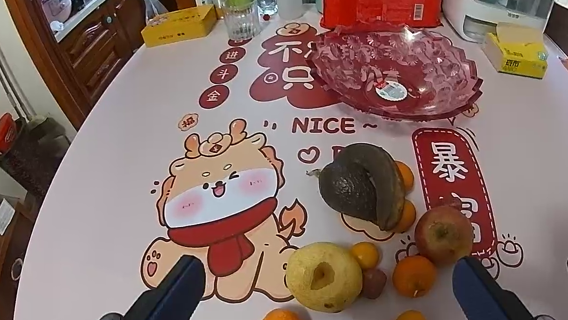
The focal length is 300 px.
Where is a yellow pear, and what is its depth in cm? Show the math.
Pixel: (323, 277)
Opposite edges: (286, 274), (362, 279)
Size in pixels = sqrt((362 - 286)^2 + (279 - 274)^2) = 76 px
Actual size ≈ 7.0 cm
Distance from the camera = focal length * actual size / size in pixels = 300 * 7.0 / 76 = 27.6 cm
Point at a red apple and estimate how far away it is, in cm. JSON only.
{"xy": [445, 231], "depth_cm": 28.4}
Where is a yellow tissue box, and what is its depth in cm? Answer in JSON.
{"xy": [194, 22], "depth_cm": 59.3}
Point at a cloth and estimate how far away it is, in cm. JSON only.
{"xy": [226, 240], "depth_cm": 33.2}
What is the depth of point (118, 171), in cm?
39.2
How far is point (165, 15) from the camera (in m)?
0.629
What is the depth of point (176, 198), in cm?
36.5
